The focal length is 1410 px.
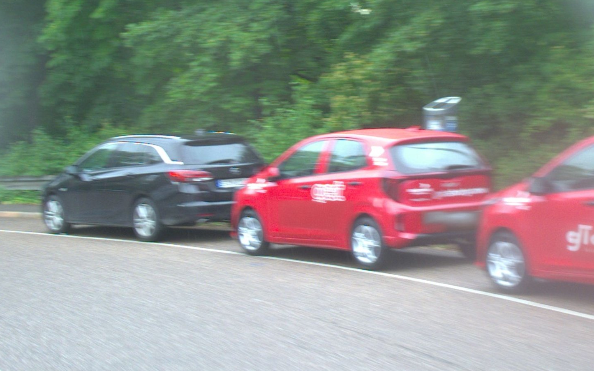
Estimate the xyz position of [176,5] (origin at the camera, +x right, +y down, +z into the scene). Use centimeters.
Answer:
(-250, -370, 2914)

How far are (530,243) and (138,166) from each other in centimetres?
898

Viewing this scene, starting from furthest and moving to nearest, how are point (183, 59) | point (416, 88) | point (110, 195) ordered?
1. point (183, 59)
2. point (416, 88)
3. point (110, 195)

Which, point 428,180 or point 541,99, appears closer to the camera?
point 428,180

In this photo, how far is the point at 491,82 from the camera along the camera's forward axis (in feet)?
69.3

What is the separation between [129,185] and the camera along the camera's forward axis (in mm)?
19913

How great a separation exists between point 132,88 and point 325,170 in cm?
1714

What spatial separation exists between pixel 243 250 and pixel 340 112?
7930 mm

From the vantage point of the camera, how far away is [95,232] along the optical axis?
21.3 metres

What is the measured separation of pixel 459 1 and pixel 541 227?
29.1 feet

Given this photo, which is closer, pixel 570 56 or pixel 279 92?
pixel 570 56

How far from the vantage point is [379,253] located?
49.0ft

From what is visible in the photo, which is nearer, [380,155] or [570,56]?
[380,155]

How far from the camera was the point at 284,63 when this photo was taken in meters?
29.2

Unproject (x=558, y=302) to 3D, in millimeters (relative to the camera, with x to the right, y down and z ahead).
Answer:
(2226, 989, 11949)

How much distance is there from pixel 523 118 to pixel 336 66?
812 centimetres

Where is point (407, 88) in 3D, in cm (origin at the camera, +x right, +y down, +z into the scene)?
(180, -157, 2297)

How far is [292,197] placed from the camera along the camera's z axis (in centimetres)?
1634

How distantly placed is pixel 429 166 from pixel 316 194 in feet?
5.23

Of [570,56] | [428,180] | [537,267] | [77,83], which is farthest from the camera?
[77,83]

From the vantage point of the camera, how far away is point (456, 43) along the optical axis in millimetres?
20169

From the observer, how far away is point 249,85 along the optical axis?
25.6m

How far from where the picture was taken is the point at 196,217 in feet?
62.0
